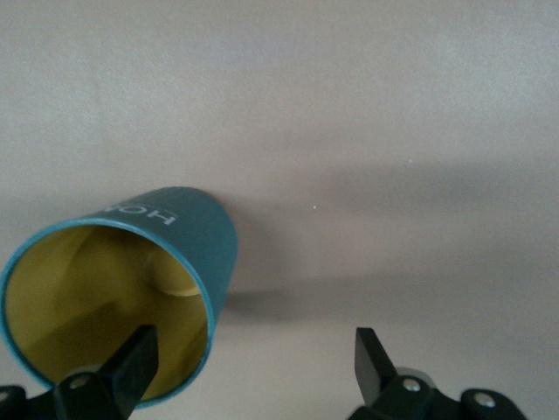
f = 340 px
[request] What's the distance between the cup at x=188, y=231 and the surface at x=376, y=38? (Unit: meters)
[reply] 0.148 meters
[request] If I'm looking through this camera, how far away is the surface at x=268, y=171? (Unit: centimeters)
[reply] 20.8 centimeters
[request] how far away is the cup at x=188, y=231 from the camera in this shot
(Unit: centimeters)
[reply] 14.3 centimeters
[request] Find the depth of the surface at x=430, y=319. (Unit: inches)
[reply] 9.0 inches
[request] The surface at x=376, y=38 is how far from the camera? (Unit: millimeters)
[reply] 190 millimeters
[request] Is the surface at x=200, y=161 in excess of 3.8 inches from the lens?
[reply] yes
